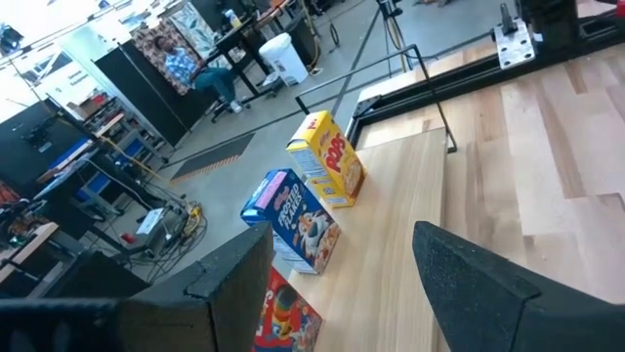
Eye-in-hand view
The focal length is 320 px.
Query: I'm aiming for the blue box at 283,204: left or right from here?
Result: Left
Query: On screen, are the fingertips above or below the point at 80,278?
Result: Above
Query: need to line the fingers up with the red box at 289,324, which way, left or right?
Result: Left
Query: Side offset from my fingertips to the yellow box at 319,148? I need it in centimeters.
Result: 0.5 centimeters left
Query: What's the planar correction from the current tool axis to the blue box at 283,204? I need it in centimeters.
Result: 4.7 centimeters left and 9.5 centimeters down
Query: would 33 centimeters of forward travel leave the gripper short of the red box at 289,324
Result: No
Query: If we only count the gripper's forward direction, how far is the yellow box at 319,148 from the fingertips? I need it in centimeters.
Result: Around 30.2 centimeters
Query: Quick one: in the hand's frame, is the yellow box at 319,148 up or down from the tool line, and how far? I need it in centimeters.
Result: 4.7 centimeters down
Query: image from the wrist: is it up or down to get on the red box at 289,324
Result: Down
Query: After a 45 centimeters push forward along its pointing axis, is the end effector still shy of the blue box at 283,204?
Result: No
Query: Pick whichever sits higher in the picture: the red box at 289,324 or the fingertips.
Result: The fingertips
